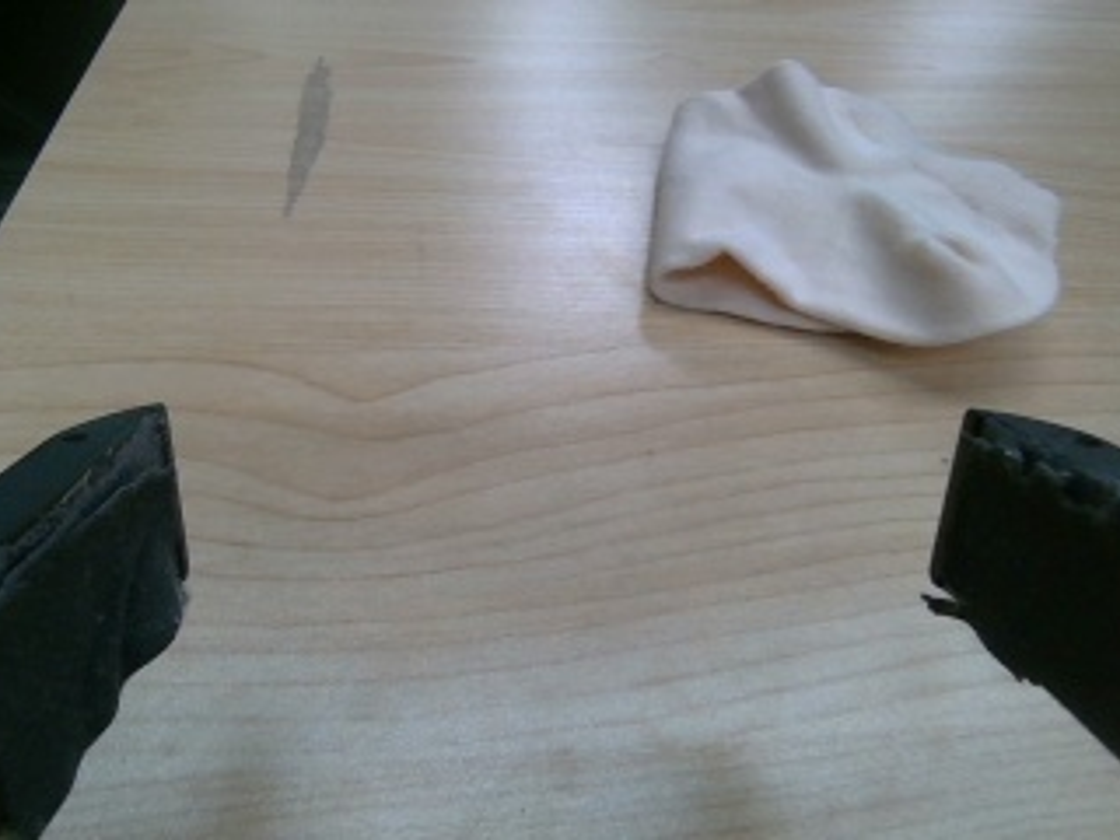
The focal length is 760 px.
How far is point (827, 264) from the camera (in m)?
0.18
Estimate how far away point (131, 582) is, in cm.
7.7
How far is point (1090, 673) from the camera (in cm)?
7.1
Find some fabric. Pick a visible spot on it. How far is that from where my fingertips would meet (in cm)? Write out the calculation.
Where the fingertips would meet: at (544, 470), depth ≈ 11.4 cm
Fabric: at (838, 229), depth ≈ 18.3 cm
Ahead = object depth − fingertip depth = 18.3 − 11.4 = 6.9 cm
Right of the fingertips ≈ 7.7 cm
Down from the fingertips ≈ -5.4 cm
Straight-line distance = √(ahead² + right² + down²) = √(6.9² + 7.7² + (-5.4)²) = 11.7 cm
